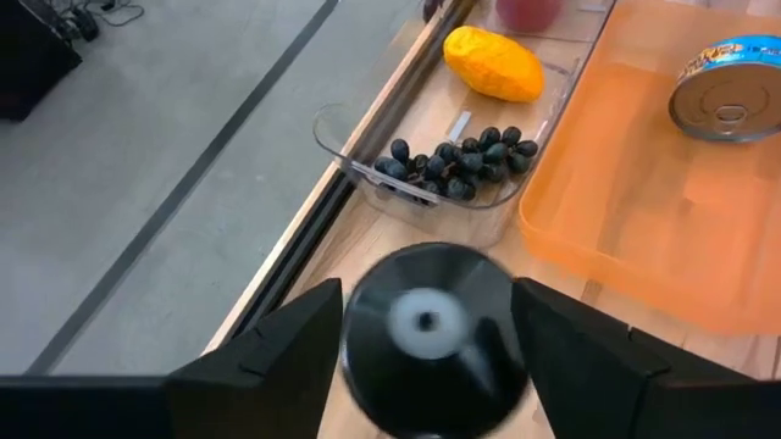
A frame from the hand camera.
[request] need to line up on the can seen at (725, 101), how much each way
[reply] 25.8 cm right / 4.0 cm up
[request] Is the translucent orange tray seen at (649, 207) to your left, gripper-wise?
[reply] No
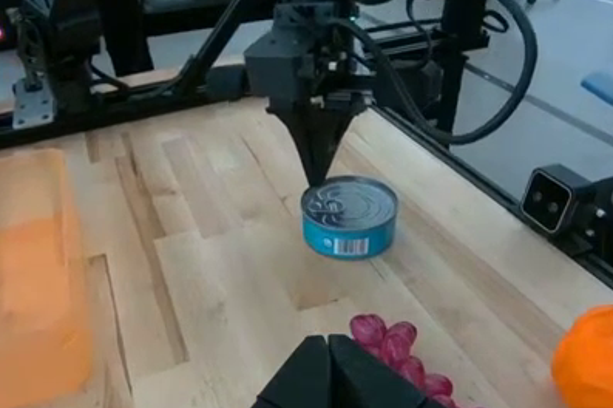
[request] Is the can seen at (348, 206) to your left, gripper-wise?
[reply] No
